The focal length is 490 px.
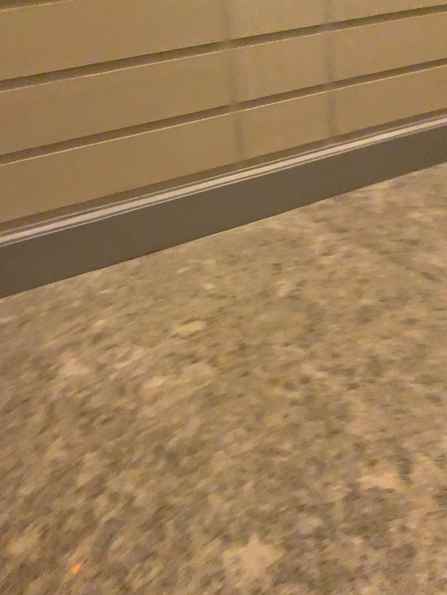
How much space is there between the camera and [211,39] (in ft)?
8.03

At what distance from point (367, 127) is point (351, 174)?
29 centimetres

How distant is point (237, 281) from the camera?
7.32 ft

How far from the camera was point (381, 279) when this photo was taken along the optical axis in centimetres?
207

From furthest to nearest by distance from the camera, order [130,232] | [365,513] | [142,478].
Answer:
[130,232] → [142,478] → [365,513]

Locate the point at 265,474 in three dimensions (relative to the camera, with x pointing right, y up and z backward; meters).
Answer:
(0.11, -0.47, -1.28)

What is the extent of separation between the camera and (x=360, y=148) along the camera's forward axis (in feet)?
9.88

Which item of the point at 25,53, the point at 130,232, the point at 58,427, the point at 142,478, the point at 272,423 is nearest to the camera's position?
the point at 142,478

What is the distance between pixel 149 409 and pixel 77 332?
64 cm

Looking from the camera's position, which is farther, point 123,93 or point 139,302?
point 123,93

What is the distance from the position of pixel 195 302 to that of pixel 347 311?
64 centimetres

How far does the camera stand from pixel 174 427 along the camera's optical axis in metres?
1.48

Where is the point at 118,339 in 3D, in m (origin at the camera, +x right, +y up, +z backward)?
(-0.41, -0.19, -1.95)

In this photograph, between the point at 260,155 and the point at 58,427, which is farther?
the point at 260,155

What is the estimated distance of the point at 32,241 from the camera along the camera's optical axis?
95.6 inches

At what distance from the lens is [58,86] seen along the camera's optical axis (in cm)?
225

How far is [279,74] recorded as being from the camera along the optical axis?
2.66 m

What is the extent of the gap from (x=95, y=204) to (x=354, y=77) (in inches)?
64.5

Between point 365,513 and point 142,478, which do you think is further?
point 142,478

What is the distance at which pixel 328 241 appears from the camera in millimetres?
2473

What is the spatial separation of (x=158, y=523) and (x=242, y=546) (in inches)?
8.5

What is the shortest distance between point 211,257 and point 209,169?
55 centimetres

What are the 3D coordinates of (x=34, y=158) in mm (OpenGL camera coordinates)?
(-881, 626, -2326)
